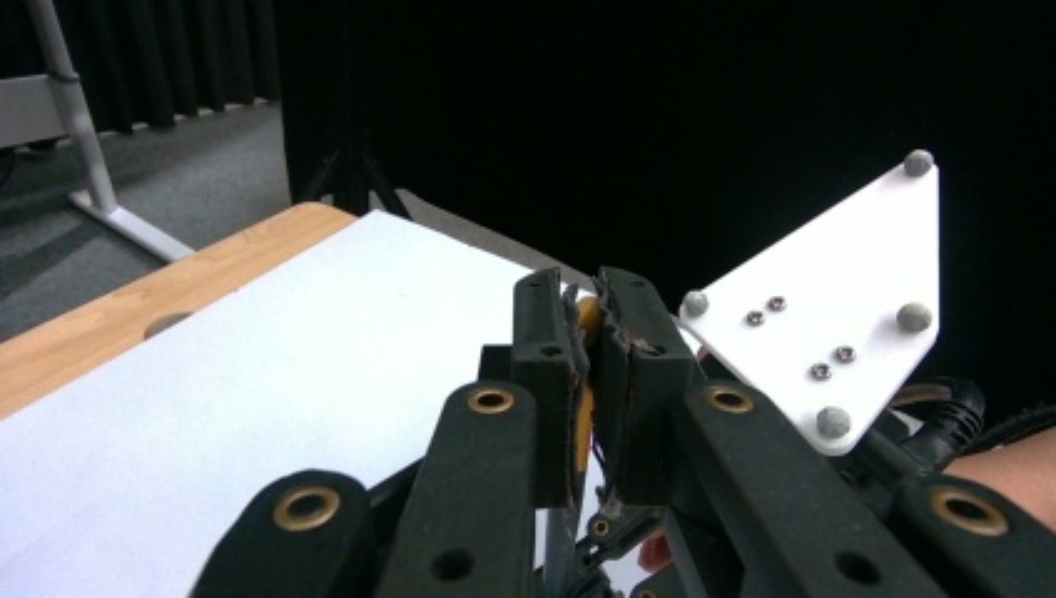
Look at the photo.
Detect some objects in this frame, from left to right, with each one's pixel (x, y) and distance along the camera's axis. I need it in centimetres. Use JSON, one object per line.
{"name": "white metal stand", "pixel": [53, 103], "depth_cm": 136.8}
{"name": "black curtain", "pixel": [153, 63], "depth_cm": 192.7}
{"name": "black curtain", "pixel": [671, 143], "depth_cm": 106.1}
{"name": "white triangular marker plate", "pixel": [808, 322], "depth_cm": 13.4}

